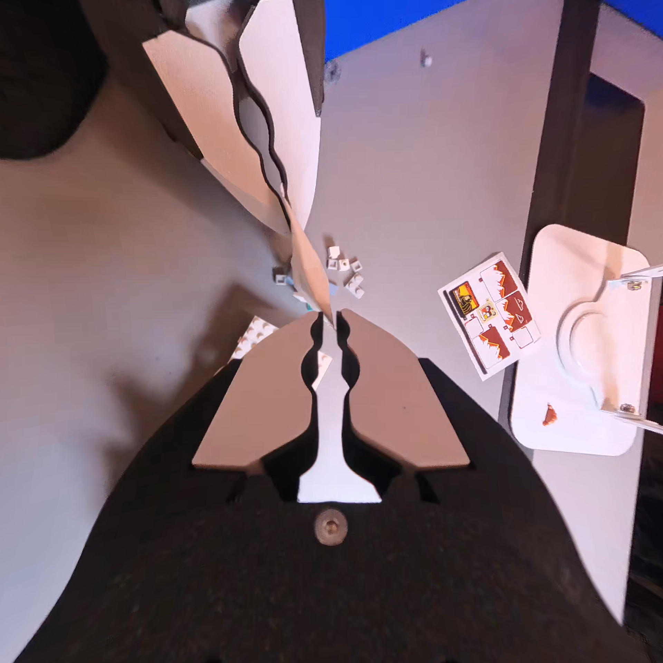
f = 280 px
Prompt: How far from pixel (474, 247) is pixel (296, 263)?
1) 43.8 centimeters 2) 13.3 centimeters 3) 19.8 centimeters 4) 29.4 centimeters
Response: 3

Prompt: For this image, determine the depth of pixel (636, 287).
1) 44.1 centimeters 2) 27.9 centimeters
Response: 2

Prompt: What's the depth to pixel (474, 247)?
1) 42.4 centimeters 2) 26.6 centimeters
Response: 2

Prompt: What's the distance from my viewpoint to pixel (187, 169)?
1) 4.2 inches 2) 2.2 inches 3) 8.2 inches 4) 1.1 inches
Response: 3

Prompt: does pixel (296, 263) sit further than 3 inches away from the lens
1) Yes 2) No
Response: 1

